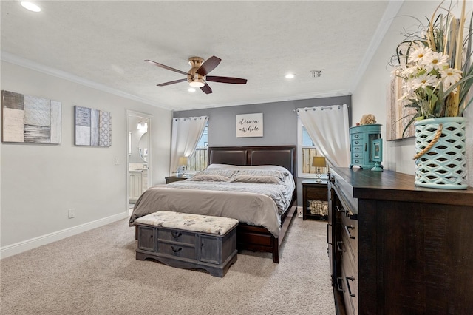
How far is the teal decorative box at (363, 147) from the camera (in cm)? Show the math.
Edges: (366, 124), (366, 169)
Physical size ≈ 38.0 cm
Apparent size = 169 − 124 = 45 px
Focal length ≈ 220 px
Distance = focal length × physical size / apparent size = 220 × 38.0 / 45 = 185.8 cm
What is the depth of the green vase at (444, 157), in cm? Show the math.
Edges: (443, 117), (443, 189)
Physical size ≈ 27.0 cm
Apparent size = 189 − 117 = 72 px
Distance = focal length × physical size / apparent size = 220 × 27.0 / 72 = 82.5 cm
